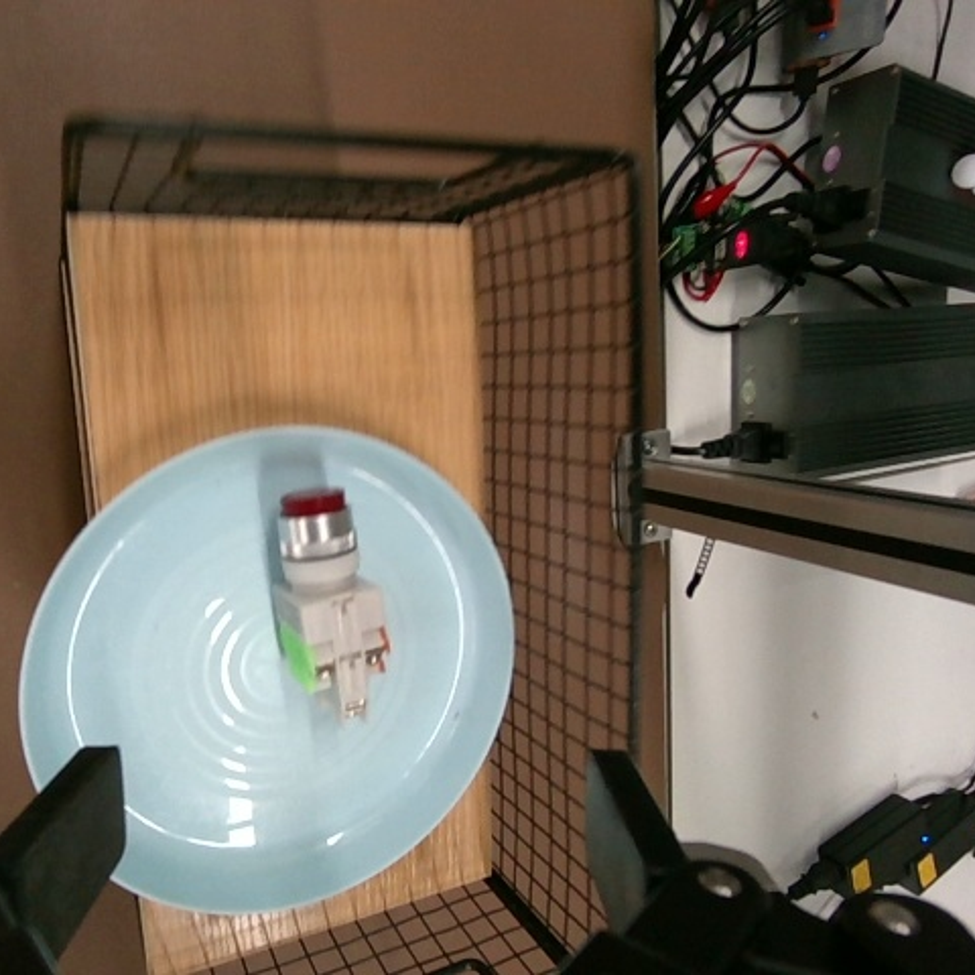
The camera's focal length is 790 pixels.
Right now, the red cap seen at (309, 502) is 13 cm from the gripper tips.
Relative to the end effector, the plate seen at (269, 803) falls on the left.
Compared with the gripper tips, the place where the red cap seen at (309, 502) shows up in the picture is higher.
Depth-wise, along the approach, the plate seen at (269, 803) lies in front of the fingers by 14 cm.
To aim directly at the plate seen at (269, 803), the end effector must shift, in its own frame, down.
